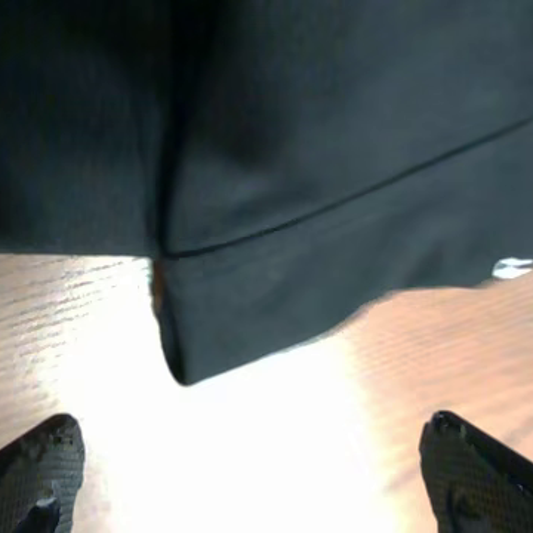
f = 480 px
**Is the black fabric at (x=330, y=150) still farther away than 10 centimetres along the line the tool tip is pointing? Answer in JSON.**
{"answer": false}

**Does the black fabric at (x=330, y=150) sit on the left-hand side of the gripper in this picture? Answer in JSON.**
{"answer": false}

